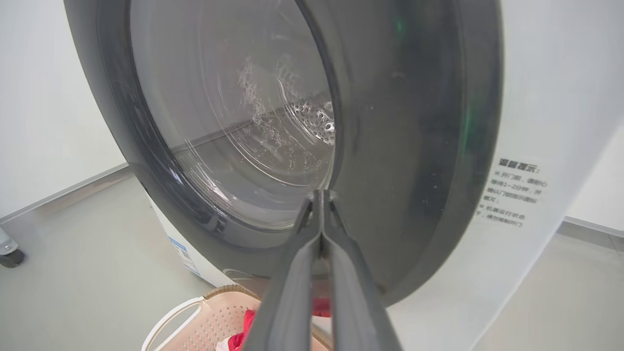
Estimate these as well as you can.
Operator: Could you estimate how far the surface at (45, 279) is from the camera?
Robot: 63.7 cm.
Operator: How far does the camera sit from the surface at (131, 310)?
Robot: 55.1 cm.
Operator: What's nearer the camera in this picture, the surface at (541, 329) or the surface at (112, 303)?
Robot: The surface at (541, 329).
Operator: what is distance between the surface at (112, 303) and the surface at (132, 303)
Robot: 5.3 cm.
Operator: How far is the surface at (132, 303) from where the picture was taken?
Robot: 56.6 cm.
